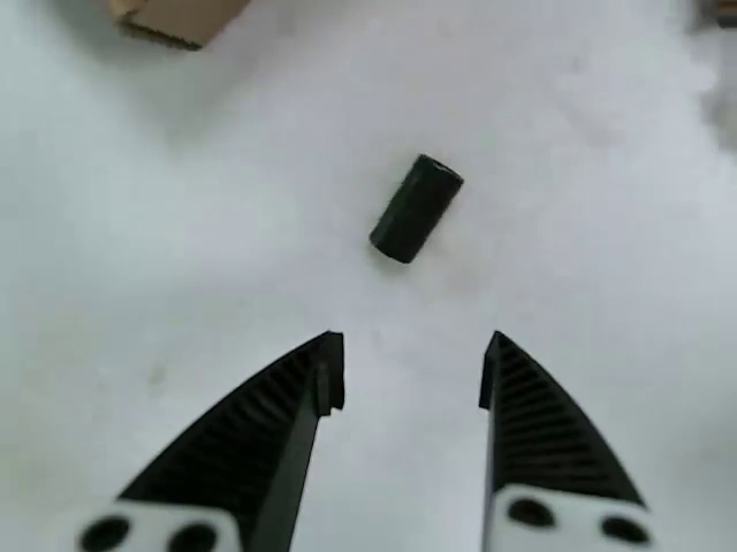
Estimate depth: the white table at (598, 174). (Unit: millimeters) Around 180 millimeters.
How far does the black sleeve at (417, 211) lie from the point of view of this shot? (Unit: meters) Looks like 0.18 meters.
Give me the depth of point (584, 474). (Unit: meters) It's 0.08 meters away.
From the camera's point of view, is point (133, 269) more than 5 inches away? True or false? true
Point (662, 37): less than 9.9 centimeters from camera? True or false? false
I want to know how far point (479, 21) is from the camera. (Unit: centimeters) Looks like 17 centimeters.
